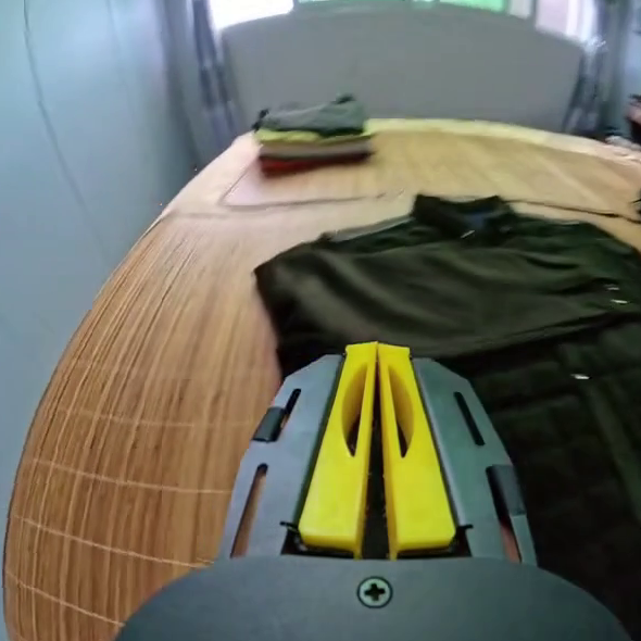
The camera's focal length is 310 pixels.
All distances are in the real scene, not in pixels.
**Pixel (181, 163) and pixel (326, 202): distance? Reply in plain English.**
Estimated: 1.728 m.

**Pixel (176, 498) vs pixel (181, 163): is the first one nearer the camera? (yes/no)**
Yes

**Camera-to-pixel (531, 200) range? Reply in plain English.**
Around 0.556 m.

**Pixel (326, 202) closer than 1 m to the lens? (yes/no)**
Yes

